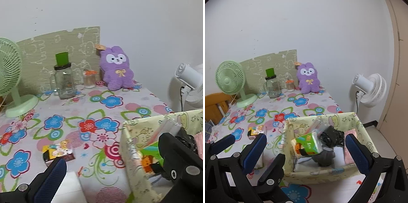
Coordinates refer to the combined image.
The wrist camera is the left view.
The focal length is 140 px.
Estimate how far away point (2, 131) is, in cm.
36.2
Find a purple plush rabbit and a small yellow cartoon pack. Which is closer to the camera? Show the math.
Purple plush rabbit: pixel (117, 68), depth ≈ 55.7 cm
Small yellow cartoon pack: pixel (59, 150), depth ≈ 28.0 cm
Compare the depths: 28.0 < 55.7
Closer: small yellow cartoon pack
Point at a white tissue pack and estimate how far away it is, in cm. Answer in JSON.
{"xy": [70, 193], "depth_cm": 20.4}
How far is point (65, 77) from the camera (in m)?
0.483
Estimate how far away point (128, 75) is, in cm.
57.8
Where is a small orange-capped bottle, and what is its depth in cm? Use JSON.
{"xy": [89, 78], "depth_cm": 57.9}
